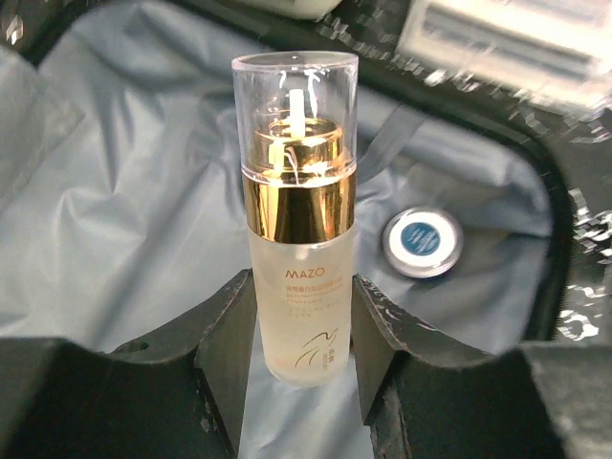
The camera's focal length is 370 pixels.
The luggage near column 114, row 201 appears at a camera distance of 343 millimetres.
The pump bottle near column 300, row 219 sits 103 millimetres from the camera.
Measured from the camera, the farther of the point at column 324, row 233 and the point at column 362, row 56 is the point at column 362, row 56.
